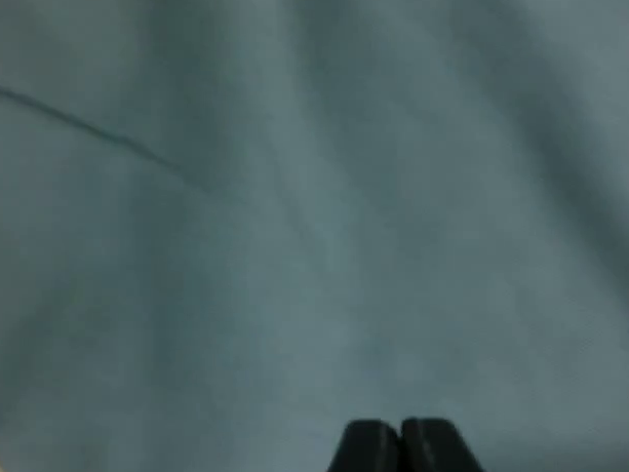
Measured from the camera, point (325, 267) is 200 mm away.
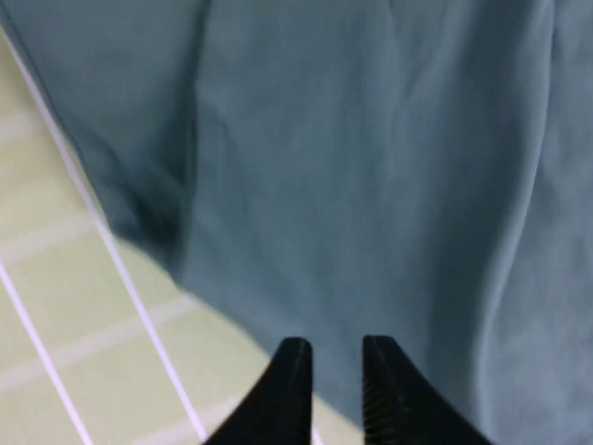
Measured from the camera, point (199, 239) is 217 mm away.
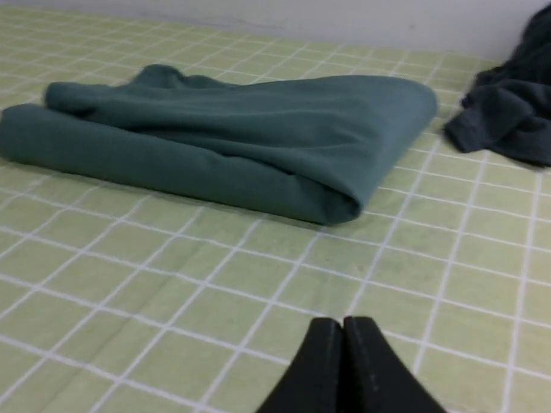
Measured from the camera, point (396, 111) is 436 mm away.
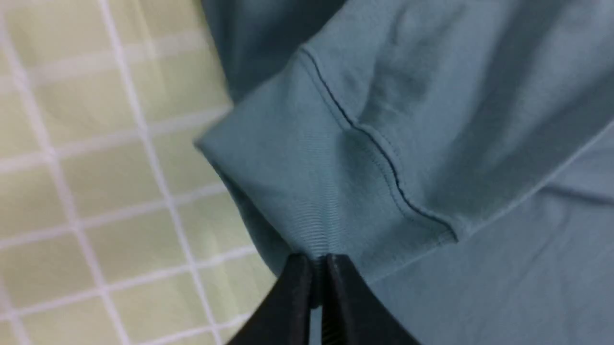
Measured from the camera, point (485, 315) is 244 mm away.
